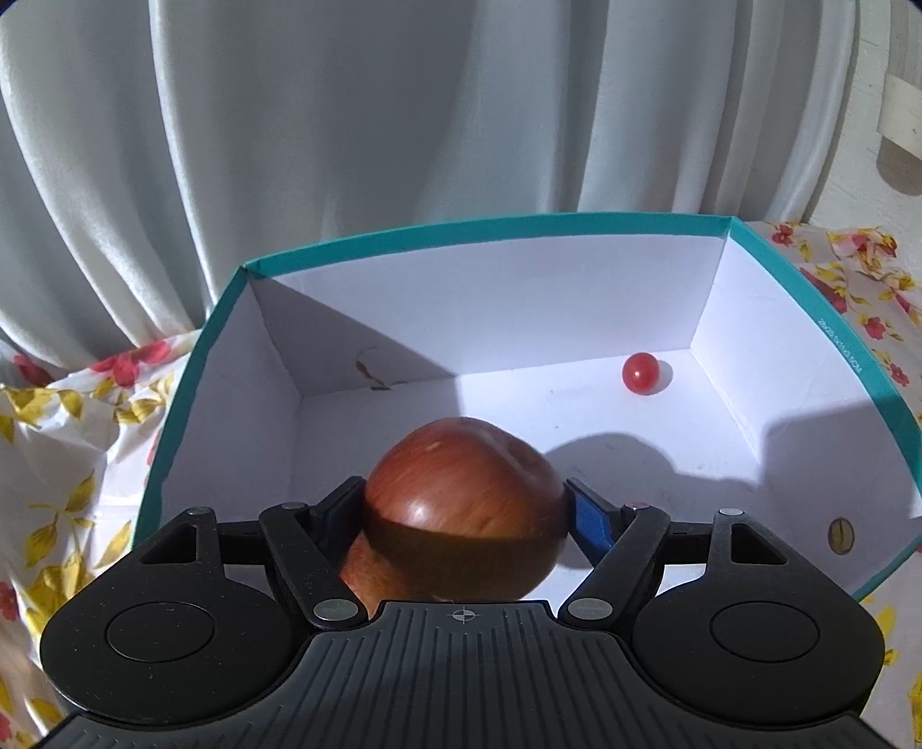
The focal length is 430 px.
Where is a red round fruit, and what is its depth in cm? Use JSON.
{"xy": [641, 367], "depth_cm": 25.1}
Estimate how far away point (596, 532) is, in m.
0.104
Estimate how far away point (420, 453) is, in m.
0.114
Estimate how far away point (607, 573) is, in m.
0.069
